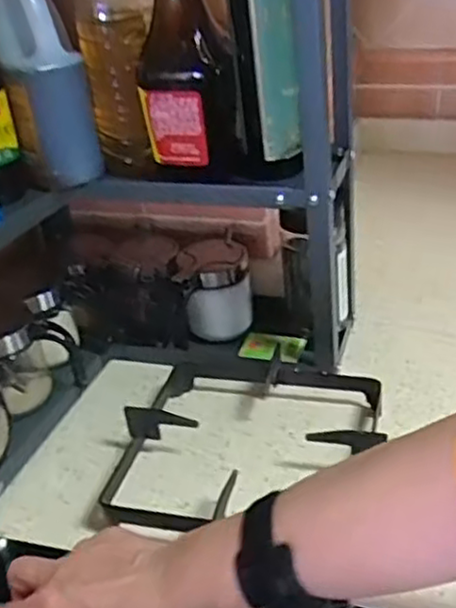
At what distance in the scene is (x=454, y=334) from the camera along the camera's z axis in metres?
0.749

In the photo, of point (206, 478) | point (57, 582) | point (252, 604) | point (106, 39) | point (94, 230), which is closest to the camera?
point (252, 604)

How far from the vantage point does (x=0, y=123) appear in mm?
668

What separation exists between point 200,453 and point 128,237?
30.4 cm

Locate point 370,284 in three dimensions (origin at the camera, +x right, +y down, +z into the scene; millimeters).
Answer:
(179, -24, 860)

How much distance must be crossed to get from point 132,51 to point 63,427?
378 mm

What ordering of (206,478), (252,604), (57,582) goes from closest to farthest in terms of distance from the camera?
(252,604), (57,582), (206,478)

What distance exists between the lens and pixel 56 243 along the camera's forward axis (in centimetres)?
83.1

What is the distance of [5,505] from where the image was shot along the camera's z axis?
62.0cm

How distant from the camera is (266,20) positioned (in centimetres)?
62.4

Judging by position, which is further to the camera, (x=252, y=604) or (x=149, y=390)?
(x=149, y=390)

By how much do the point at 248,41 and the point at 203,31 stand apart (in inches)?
1.66

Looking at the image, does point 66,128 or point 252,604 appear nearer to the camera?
point 252,604

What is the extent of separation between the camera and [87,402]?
72.8 cm

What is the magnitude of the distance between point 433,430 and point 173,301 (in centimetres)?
45.9

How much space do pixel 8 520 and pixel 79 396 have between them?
150 millimetres

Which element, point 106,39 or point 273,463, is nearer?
point 273,463

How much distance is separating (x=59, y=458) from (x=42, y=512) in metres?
0.068

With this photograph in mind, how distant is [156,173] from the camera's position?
723 millimetres

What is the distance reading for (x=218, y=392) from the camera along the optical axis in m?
0.715

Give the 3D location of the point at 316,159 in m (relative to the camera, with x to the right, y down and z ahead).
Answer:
(0.084, -0.136, 0.655)

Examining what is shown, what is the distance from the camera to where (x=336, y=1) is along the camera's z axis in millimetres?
683

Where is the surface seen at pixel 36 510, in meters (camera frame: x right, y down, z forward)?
(-0.161, 0.175, 0.607)
